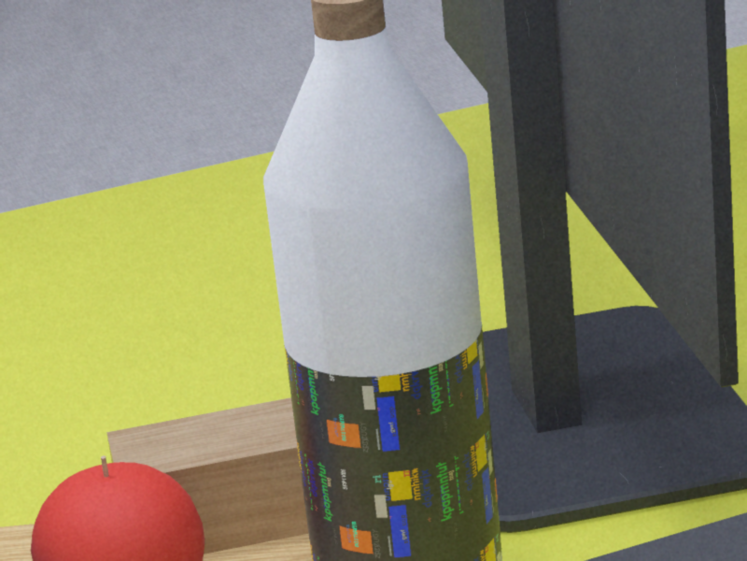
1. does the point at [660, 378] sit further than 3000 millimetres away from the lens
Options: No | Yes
No
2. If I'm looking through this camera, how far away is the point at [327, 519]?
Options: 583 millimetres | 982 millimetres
982 millimetres
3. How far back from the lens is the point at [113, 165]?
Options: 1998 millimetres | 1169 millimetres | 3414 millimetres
3414 millimetres
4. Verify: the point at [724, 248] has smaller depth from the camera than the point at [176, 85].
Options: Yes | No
Yes
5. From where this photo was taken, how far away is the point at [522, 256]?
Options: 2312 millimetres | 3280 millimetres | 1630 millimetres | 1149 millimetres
1149 millimetres
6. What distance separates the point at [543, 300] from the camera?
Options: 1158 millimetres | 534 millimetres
1158 millimetres
